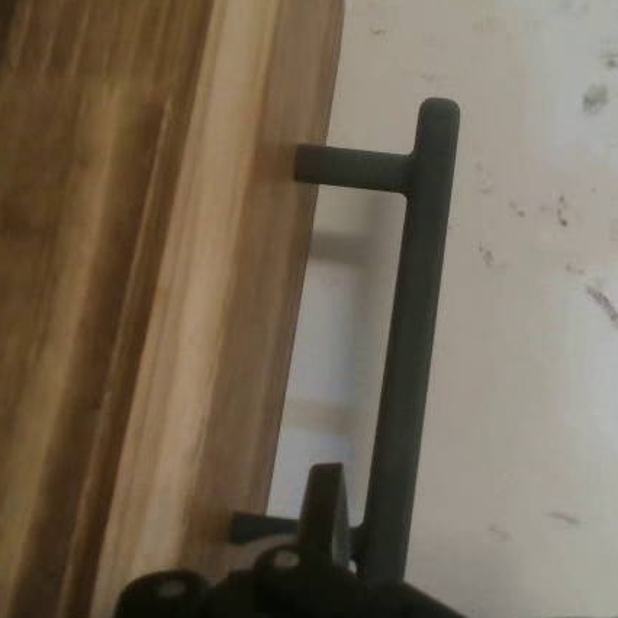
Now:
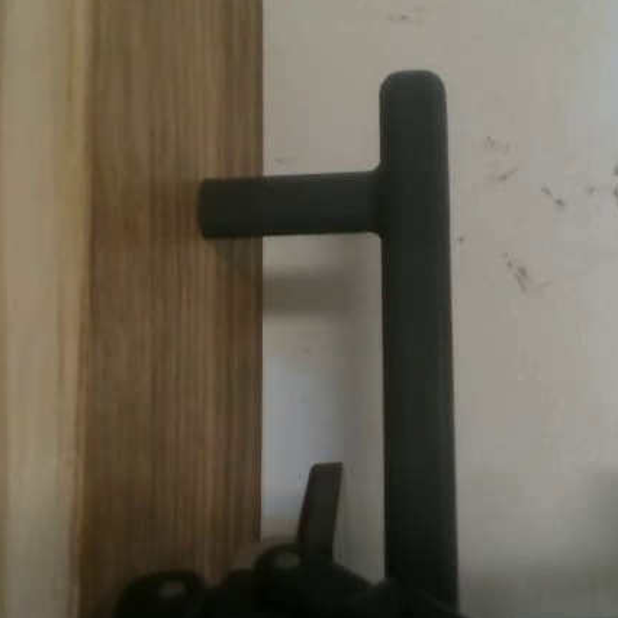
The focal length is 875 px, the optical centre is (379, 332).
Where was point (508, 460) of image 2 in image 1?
[462, 378]
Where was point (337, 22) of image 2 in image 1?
[387, 72]
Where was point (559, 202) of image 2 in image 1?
[520, 213]
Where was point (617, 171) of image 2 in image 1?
[561, 199]
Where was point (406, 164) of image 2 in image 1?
[431, 153]
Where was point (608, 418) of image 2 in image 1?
[533, 359]
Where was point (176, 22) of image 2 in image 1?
[303, 46]
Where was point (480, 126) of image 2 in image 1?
[475, 156]
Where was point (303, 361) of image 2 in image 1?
[330, 294]
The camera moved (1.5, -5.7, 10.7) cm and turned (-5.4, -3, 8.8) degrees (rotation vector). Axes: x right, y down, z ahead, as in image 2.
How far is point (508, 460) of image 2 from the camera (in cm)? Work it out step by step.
Same point in image 1: (462, 378)
Lens distortion: small
Corrected for the turn = (462, 378) rotated by (5.4, 3, -8.8) degrees = (508, 279)
Disparity in y = 279 - 460 = -181 px
Pixels from centre = 279 - 332 = -53 px
Depth = (focal length × move down - pixels from centre × move ahead) / disparity = (875 × (-5.7) - (-53) × 10.7) / (-181) = (-4987.5 - (-567.1)) / (-181) = -4420.4 / (-181) = 24.4 cm
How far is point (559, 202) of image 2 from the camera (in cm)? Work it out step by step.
Same point in image 1: (520, 213)
Lens distortion: small
Corrected for the turn = (520, 213) rotated by (5.4, 3, -8.8) degrees = (543, 102)
Disparity in y = 102 - 202 = -100 px
Pixels from centre = 102 - 332 = -230 px
Depth = (focal length × move down - pixels from centre × move ahead) / disparity = (875 × (-5.7) - (-230) × 10.7) / (-100) = (-4987.5 - (-2461)) / (-100) = -2526.5 / (-100) = 25.3 cm
